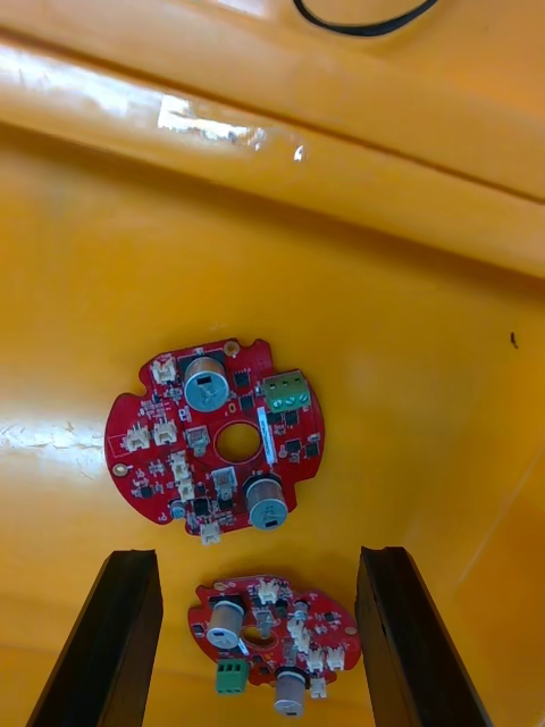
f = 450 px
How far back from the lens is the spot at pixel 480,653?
It's about 0.208 m away.
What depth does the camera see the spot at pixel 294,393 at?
The depth is 0.170 m.
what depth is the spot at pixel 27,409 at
It's 0.191 m away.
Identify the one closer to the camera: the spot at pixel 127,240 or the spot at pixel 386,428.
The spot at pixel 127,240, by the look of it.
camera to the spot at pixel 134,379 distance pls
I'd estimate 0.186 m.
